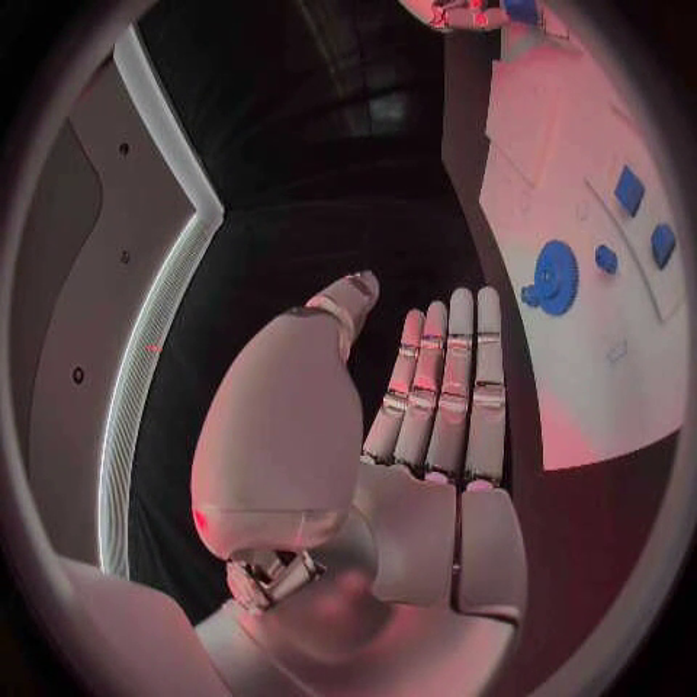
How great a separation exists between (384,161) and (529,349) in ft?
3.563

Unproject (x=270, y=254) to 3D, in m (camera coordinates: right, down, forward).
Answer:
(-0.442, -0.418, 0.998)

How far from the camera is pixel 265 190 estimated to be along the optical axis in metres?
1.159

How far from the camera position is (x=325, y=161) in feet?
3.160

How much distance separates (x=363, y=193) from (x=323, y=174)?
0.930ft

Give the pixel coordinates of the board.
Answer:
(581, 350)

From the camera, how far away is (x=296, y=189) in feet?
3.661

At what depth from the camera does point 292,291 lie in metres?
0.885

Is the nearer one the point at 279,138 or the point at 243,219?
the point at 279,138

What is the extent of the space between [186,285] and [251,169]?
77.2 cm

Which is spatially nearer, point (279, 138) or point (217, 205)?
point (279, 138)

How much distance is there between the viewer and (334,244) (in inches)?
36.38

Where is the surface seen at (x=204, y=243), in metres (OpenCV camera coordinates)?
(-1.086, -0.630, 1.152)

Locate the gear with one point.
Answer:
[553, 275]

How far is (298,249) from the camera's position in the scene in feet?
3.172

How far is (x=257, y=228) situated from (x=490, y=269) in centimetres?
127.2

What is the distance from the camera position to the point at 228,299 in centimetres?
96.1

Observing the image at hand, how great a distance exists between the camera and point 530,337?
0.666ft
